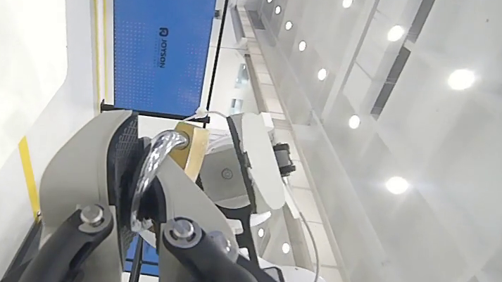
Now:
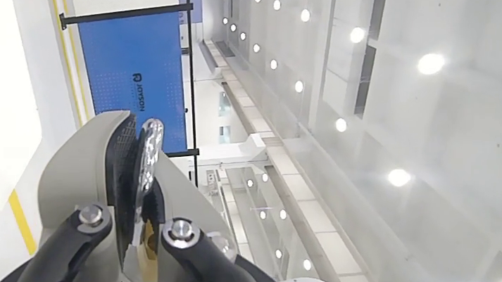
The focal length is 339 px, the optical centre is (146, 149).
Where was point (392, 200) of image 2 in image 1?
[384, 204]
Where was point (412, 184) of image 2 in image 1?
[408, 194]
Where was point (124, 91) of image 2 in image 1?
[148, 43]
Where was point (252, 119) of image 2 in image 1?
[266, 98]
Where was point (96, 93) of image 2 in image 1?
[119, 40]
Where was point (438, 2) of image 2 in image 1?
[486, 17]
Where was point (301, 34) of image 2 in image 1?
[338, 20]
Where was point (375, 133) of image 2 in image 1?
[385, 137]
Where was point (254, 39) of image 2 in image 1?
[289, 15]
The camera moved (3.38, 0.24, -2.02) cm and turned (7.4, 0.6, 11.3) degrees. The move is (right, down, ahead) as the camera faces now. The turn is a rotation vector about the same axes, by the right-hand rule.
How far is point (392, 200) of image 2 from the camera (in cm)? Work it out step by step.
In image 1: (384, 204)
Lens distortion: too large to triangulate
Depth ≈ 723.6 cm
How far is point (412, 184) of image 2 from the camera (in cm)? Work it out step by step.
In image 1: (408, 194)
Lens distortion: too large to triangulate
Depth ≈ 676.5 cm
